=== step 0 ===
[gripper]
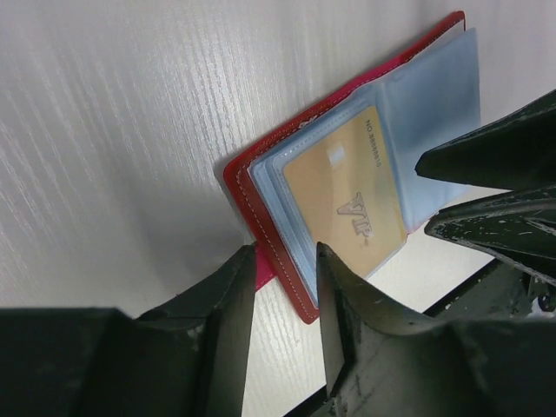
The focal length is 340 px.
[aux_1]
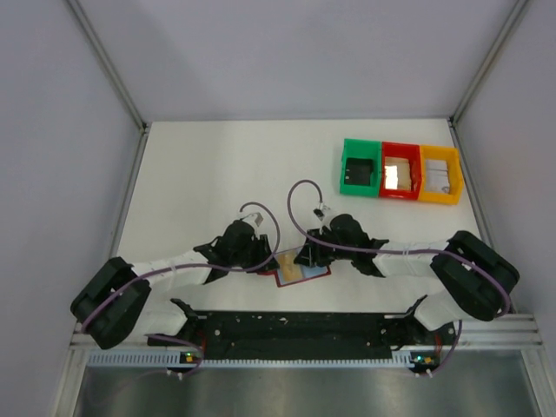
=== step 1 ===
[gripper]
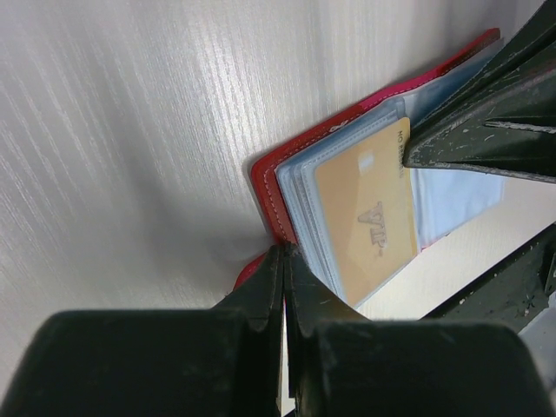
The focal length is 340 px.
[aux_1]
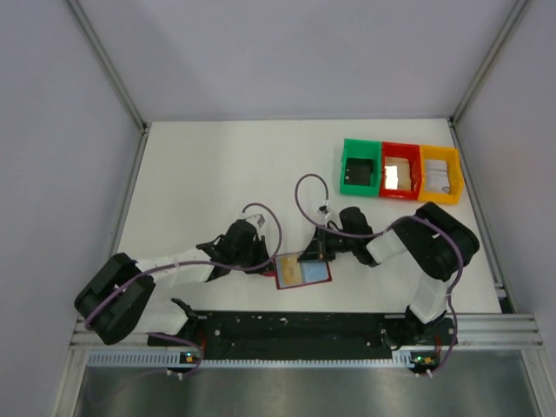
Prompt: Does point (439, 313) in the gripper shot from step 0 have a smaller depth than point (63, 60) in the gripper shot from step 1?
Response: nope

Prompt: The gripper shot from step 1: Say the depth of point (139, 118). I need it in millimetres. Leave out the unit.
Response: 105

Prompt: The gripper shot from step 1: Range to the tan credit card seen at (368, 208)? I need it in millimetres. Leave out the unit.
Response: 159

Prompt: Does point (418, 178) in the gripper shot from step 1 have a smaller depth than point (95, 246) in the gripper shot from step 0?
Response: nope

